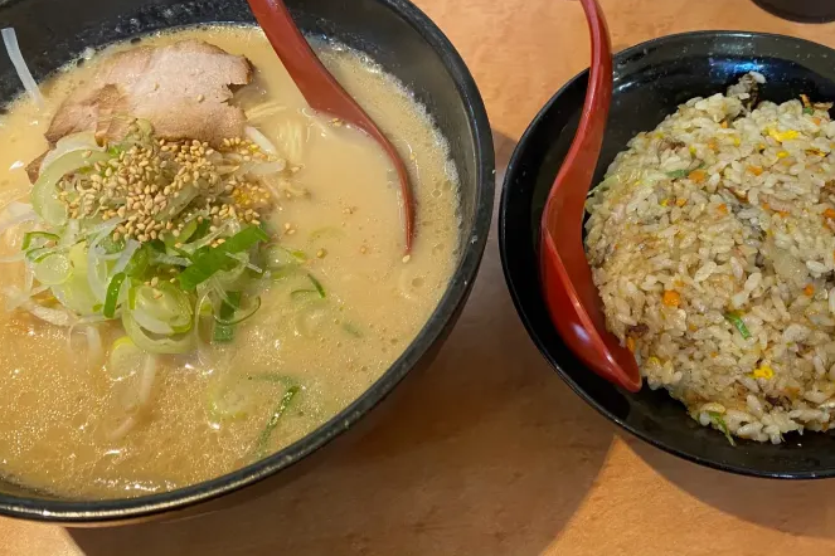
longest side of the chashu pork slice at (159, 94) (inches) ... 2.9
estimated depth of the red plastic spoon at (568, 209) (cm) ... 34.2
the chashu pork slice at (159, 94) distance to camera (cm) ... 35.4
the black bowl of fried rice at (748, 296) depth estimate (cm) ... 32.6
